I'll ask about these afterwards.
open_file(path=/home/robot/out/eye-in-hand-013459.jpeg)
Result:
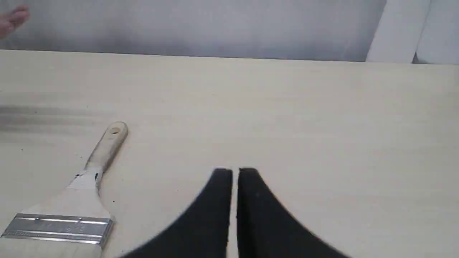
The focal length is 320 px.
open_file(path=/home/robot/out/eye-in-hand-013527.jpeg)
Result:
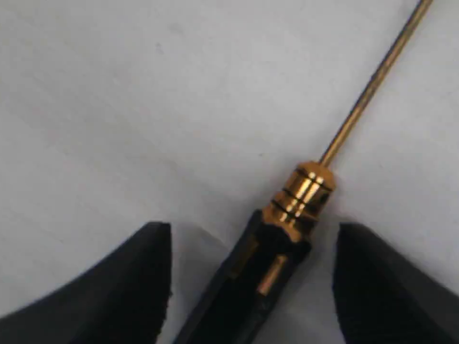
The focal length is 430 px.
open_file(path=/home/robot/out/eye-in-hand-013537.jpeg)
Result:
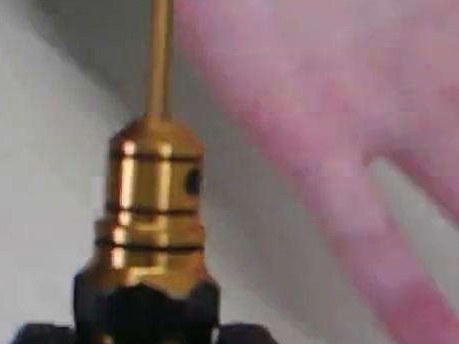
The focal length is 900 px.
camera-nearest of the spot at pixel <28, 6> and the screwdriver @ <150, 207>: The screwdriver @ <150, 207>
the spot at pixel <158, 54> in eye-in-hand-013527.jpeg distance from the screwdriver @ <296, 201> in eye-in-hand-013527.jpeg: 6.6 centimeters
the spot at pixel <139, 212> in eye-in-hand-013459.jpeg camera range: 32.7 centimeters
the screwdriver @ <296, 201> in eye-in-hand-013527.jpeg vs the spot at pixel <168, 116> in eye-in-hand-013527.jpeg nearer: The screwdriver @ <296, 201> in eye-in-hand-013527.jpeg
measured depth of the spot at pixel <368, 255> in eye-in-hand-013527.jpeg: 9.6 centimeters
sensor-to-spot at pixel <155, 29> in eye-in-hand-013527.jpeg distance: 13.7 centimeters
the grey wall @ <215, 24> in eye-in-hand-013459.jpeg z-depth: 68.0 centimeters
